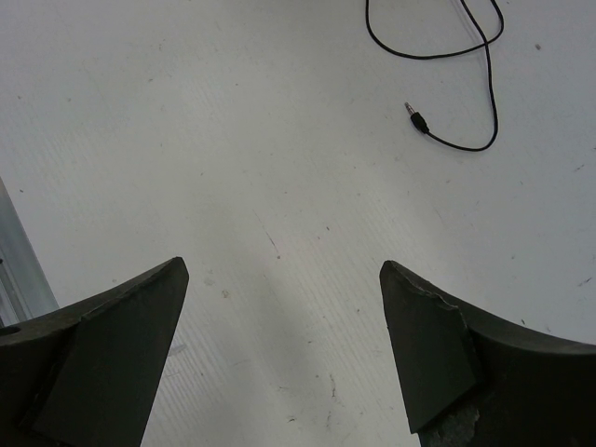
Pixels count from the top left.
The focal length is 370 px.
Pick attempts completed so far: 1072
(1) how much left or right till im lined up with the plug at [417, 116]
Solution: Looks like 0.108 m to the right.
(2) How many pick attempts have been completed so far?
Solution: 1072 pick attempts
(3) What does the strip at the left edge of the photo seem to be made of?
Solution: It seems to be made of grey metal.
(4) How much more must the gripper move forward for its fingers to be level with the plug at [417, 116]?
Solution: The plug at [417, 116]: 0.192 m.
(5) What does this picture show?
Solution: A thin black cable with a small plug on its end lies on a scuffed, pale surface, with two dark gripper fingers reaching in from the bottom corners.
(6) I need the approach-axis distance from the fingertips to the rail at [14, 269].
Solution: Close to 0.059 m.
